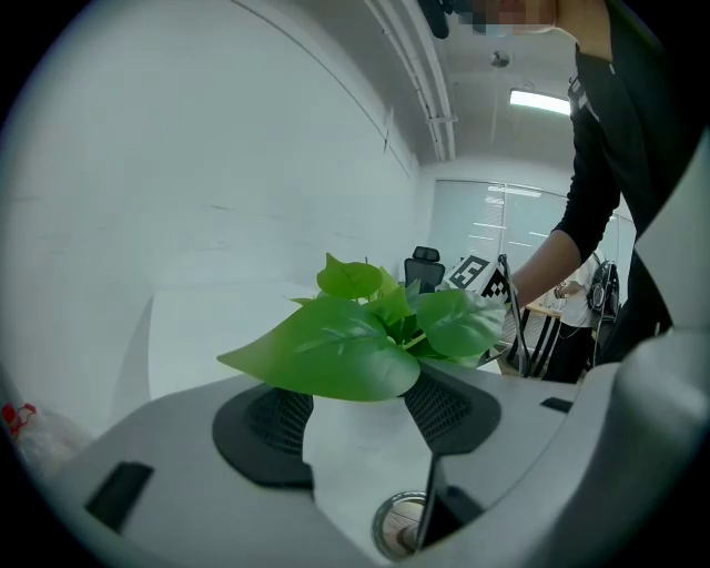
Question: Point x=341, y=179 — depth?
Answer: 1.02 meters

Question: camera to point x=284, y=233 distance pls
Answer: 0.78 meters

Question: Estimate how far point x=487, y=164 lies from point x=284, y=233 in the physical scene.
Answer: 3.14 meters

Question: From where this photo was taken, how far away is point x=487, y=164?
Answer: 1.92 meters

Question: Work out how far point x=408, y=224 is from point x=341, y=179.
Answer: 1.56 meters

Question: how far apart point x=261, y=175 and point x=489, y=237
Answer: 2.85 meters

Question: distance from camera to point x=408, y=224?
Answer: 2.31 meters

Question: Which is nearer to the camera, would you say: point x=261, y=175 or point x=352, y=134?
Answer: Point x=261, y=175

